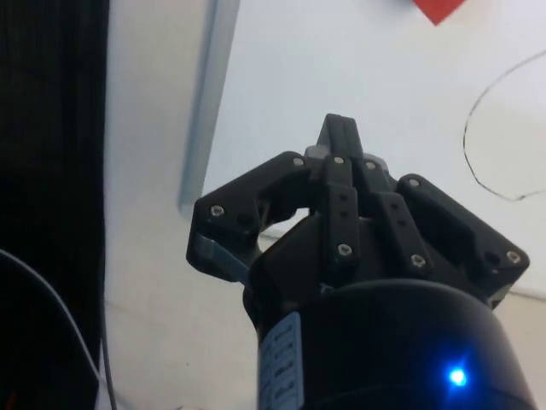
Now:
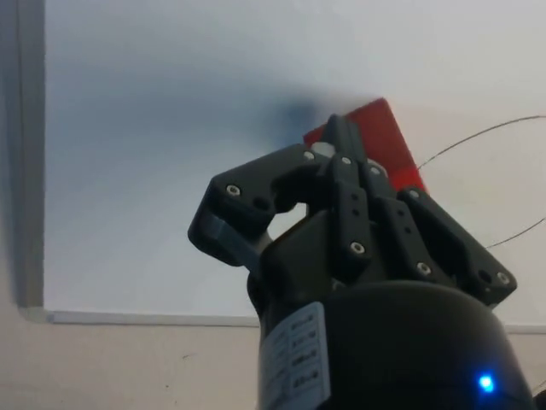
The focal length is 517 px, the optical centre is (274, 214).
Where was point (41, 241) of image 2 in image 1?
[212, 136]
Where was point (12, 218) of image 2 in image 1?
[198, 112]
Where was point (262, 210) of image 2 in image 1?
moved
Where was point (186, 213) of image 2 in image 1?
[314, 119]
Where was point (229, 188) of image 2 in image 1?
moved
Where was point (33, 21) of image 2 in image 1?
out of view
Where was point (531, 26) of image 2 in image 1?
out of view
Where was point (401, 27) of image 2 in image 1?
out of view
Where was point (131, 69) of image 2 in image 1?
out of view
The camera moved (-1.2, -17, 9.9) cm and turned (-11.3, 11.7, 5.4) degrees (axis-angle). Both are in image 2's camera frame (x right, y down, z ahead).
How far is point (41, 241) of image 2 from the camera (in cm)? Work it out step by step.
Match in image 1: (212, 136)
Lens distortion: small
Corrected for the turn = (212, 136) rotated by (11.3, -11.7, -5.4) degrees = (81, 32)
Parallax in y = 32 - 241 = -209 px
Pixels from centre = 32 - 214 = -182 px
Depth = (focal length * move down - pixels from centre * move ahead) / parallax = (517 * (-17) - (-182) * 9.9) / (-209) = (-8789 - (-1801.8)) / (-209) = -6987.2 / (-209) = 33.4 cm
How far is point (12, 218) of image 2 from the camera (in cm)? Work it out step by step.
Match in image 1: (198, 112)
Lens distortion: small
Corrected for the turn = (198, 112) rotated by (11.3, -11.7, -5.4) degrees = (61, 5)
Parallax in y = 5 - 218 = -213 px
Pixels from centre = 5 - 214 = -209 px
Depth = (focal length * move down - pixels from centre * move ahead) / parallax = (517 * (-17) - (-209) * 9.9) / (-213) = (-8789 - (-2069.1)) / (-213) = -6719.9 / (-213) = 31.5 cm
